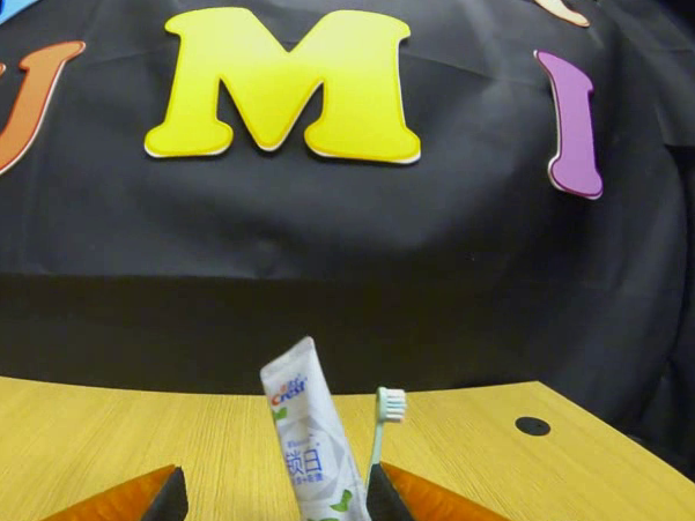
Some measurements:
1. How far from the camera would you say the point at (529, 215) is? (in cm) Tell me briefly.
I'd say 53.5 centimetres.
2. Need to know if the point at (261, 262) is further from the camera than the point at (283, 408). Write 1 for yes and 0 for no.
1
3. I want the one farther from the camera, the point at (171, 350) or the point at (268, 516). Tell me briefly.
The farther one is the point at (171, 350).
